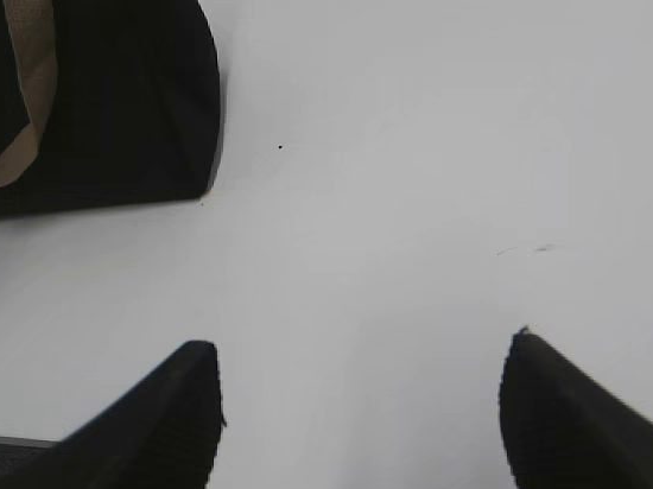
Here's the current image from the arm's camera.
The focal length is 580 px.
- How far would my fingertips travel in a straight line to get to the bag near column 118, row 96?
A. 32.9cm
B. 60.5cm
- A. 32.9cm
